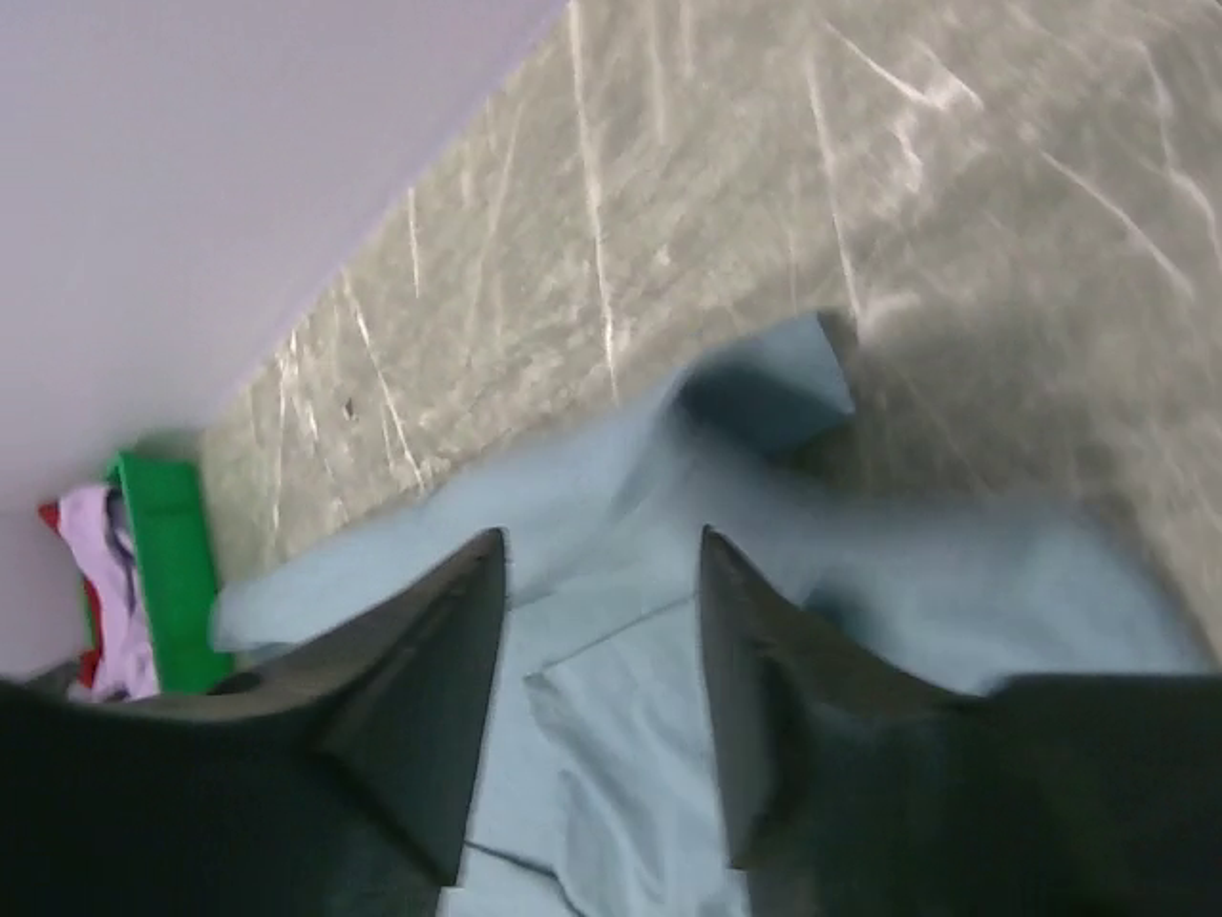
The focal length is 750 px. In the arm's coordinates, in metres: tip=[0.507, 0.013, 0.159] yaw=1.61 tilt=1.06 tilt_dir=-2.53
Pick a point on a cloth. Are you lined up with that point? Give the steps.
Cloth: at (969, 593)
Spot straight below the gripper: (910, 493)
Offset right in the image ~ 0.019 m
Offset up in the image ~ -0.031 m
Image right, in the arm's axes = (cos(yaw), sin(yaw)) = (cos(1.61), sin(1.61)) = (-0.039, 0.999)
Image up, in the arm's axes = (-sin(yaw), cos(yaw)) = (-0.999, -0.039)
Move = offset right * image right + offset up * image up = 0.019 * (-0.039, 0.999) + (-0.031) * (-0.999, -0.039) = (0.030, 0.020) m
New position = tip + move = (0.507, 0.013) + (0.030, 0.020) = (0.537, 0.033) m
Length of the move = sqrt(0.030**2 + 0.020**2) = 0.036 m
Lined up (within 0.02 m)? 0.036 >= 0.02, so no
